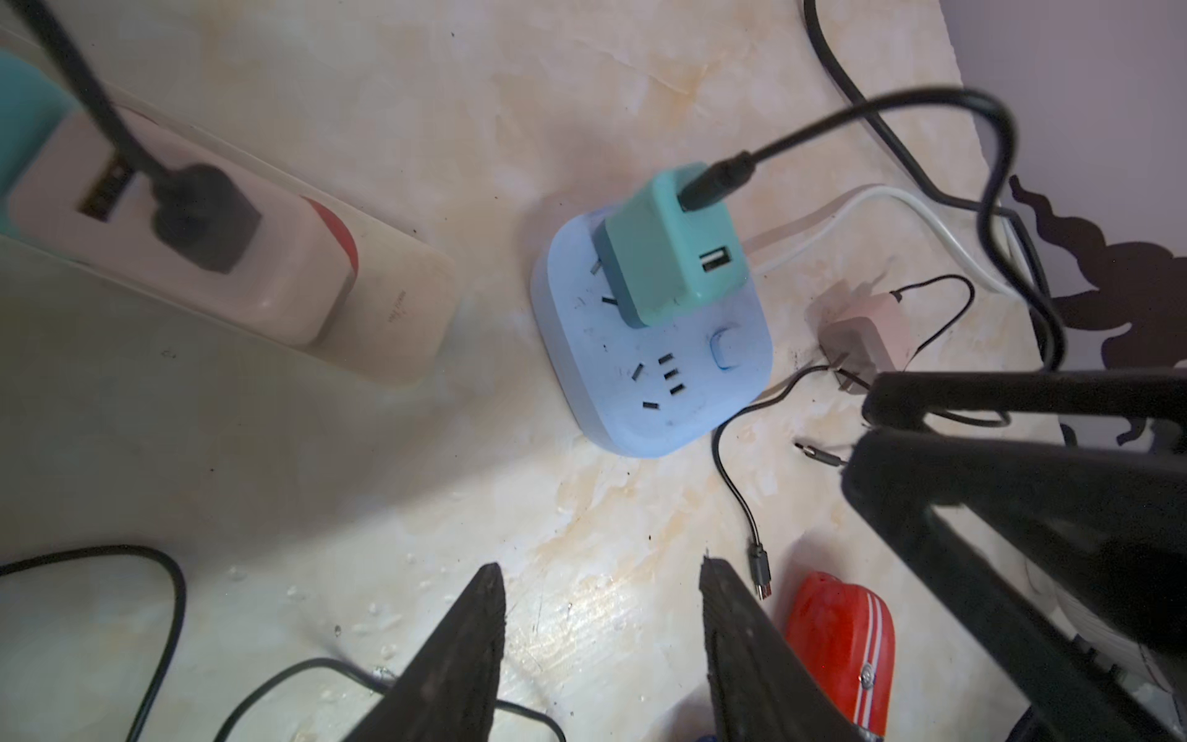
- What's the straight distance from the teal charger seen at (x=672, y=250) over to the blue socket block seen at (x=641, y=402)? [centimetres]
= 6
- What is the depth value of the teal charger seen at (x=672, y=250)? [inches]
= 5
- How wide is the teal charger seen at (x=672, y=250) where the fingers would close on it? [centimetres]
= 5
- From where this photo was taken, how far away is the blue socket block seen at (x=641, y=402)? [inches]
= 6
